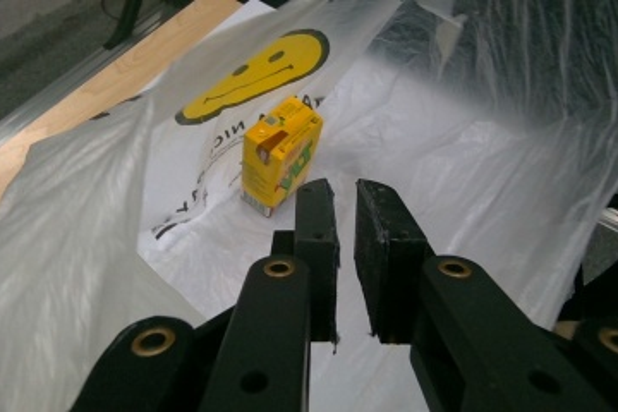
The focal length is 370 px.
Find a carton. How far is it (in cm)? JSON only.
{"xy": [280, 155], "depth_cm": 30.6}
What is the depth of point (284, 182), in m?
0.356
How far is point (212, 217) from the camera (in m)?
0.385
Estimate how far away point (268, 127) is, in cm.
31.7
